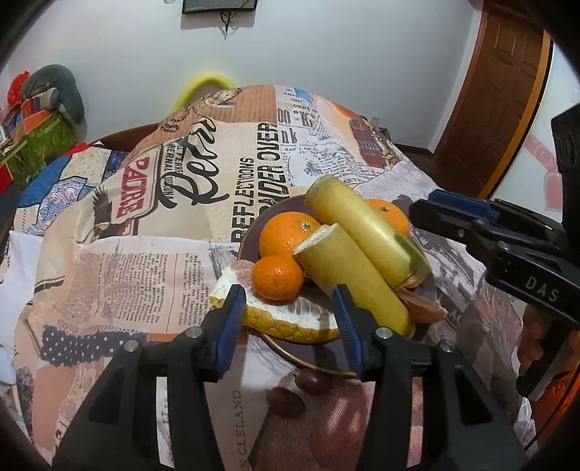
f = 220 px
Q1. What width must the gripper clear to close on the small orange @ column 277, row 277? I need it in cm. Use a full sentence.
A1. The small orange @ column 277, row 277 is approximately 3.2 cm in width.

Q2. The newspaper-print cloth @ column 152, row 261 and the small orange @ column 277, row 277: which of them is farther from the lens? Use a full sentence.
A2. Depth comparison of the newspaper-print cloth @ column 152, row 261 and the small orange @ column 277, row 277: the farther is the newspaper-print cloth.

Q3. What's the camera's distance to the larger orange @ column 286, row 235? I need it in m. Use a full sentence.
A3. The depth of the larger orange @ column 286, row 235 is 0.164 m.

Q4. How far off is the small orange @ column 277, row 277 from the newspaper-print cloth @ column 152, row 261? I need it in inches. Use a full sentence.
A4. A straight line from the newspaper-print cloth @ column 152, row 261 to the small orange @ column 277, row 277 would be 4.7 in long.

